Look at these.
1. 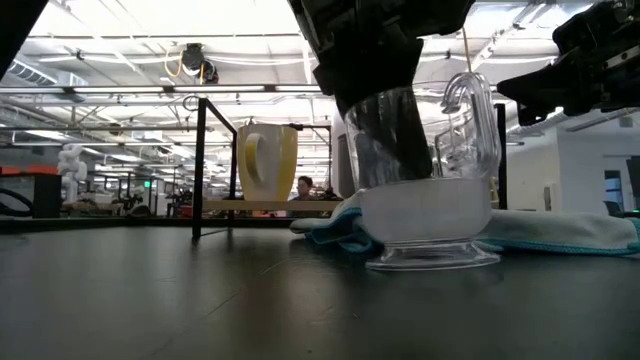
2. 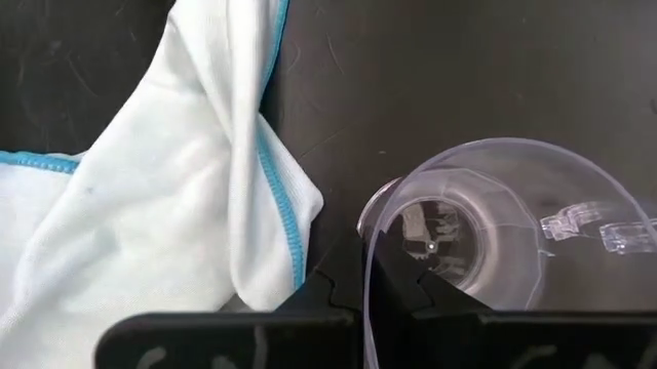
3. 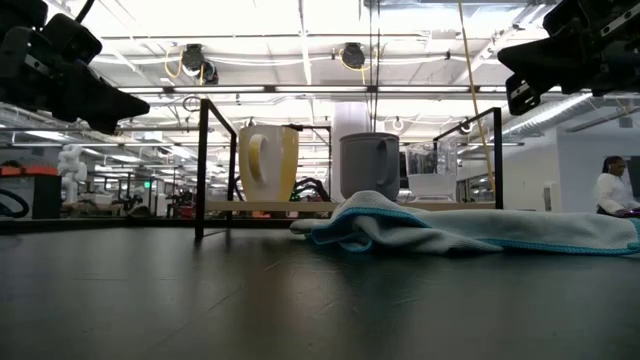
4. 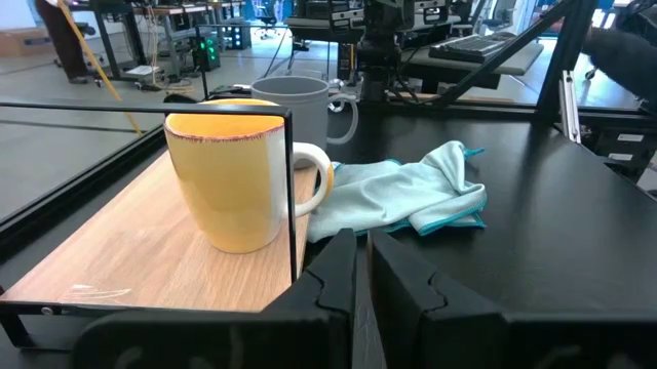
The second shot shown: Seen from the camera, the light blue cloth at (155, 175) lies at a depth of 143 millimetres.
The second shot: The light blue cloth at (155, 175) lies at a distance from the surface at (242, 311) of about 70 millimetres.
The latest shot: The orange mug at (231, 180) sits 215 millimetres from the camera.
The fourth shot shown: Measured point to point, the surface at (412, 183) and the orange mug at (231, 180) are 258 millimetres apart.
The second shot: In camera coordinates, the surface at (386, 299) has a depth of 73 millimetres.
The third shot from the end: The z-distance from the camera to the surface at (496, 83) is 166 millimetres.
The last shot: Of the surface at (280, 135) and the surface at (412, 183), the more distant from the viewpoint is the surface at (412, 183).
